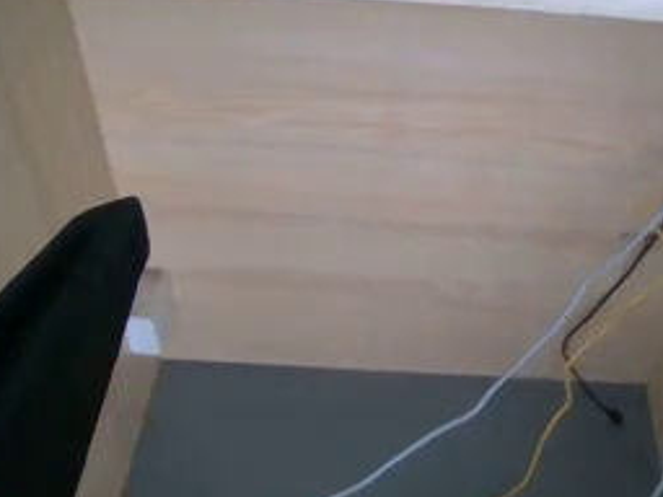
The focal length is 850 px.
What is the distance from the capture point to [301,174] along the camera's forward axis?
103.8cm

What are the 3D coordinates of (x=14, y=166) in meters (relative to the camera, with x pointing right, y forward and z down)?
(-0.288, 0.823, -0.074)

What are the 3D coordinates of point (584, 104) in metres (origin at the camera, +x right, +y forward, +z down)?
(0.278, 0.927, -0.157)

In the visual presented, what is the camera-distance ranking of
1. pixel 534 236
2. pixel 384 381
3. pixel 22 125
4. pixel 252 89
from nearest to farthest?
pixel 22 125 → pixel 252 89 → pixel 534 236 → pixel 384 381

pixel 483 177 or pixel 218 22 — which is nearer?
pixel 218 22

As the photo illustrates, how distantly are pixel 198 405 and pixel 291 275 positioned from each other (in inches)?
10.18

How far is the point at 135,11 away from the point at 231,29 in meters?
0.097

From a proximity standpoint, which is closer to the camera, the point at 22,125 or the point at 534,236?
the point at 22,125

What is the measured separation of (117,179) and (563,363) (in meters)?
0.672

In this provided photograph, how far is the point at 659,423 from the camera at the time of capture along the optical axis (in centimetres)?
119.2

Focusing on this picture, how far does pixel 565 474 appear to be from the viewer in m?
1.179

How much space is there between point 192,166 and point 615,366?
2.207 ft

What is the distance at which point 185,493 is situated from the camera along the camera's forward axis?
1194 millimetres

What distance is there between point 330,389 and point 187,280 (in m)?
0.266

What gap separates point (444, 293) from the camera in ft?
3.850

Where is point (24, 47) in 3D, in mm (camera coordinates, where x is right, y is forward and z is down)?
(-280, 827, -184)

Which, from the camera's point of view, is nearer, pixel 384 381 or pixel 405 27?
pixel 405 27

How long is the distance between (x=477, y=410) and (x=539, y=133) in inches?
18.49

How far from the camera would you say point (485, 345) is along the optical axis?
49.23 inches

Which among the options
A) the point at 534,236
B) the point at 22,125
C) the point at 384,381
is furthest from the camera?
the point at 384,381

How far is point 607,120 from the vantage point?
93.8 centimetres

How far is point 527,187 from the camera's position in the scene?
1020mm

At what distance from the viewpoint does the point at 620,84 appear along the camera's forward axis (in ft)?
2.960
